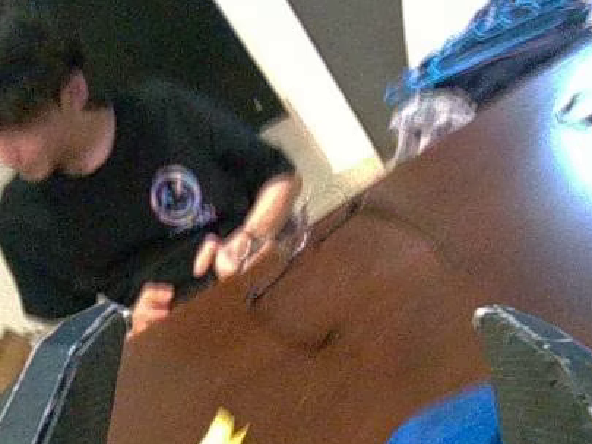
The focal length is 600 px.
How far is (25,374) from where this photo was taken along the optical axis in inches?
3.11

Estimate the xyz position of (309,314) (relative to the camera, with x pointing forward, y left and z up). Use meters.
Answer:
(0.437, -0.009, -0.068)

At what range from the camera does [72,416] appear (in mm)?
78

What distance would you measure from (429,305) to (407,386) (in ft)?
0.195

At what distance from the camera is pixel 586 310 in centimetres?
31.5

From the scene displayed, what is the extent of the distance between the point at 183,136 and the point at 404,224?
1.731 feet

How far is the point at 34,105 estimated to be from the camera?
28.29 inches

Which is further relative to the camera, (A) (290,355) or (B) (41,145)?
(B) (41,145)

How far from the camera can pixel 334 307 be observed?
1.406 ft

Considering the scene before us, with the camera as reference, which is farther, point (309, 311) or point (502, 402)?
point (309, 311)

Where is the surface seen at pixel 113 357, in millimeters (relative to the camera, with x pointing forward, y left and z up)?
(100, 31, -23)

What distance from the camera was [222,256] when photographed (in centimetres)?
80.0

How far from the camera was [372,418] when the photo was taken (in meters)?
0.337

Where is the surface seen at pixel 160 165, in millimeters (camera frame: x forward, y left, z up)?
(886, 205, 83)

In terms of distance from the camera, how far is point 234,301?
0.504 meters

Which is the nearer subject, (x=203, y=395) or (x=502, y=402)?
(x=502, y=402)

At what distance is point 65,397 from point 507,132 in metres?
0.448

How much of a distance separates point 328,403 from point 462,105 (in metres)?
0.469

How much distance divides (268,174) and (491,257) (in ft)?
1.955

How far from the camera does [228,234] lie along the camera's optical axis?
91.2 centimetres

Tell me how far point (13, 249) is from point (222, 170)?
0.337 m

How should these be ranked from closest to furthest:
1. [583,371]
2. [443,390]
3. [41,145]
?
[583,371]
[443,390]
[41,145]

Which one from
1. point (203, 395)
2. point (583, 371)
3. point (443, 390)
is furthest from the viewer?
point (203, 395)
